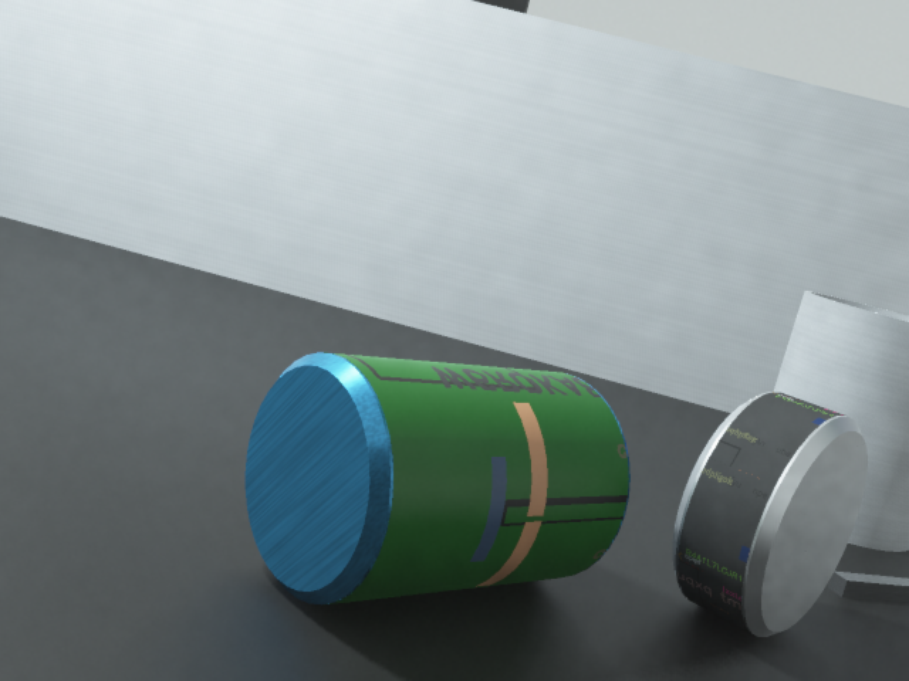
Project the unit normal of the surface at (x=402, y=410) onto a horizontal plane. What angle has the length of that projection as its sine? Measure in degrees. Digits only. 37
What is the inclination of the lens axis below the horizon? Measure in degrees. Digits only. 10
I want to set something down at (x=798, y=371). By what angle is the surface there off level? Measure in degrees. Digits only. 90
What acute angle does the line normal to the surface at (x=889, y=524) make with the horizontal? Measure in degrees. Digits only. 1
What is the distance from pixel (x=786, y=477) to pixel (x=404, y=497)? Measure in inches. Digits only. 5
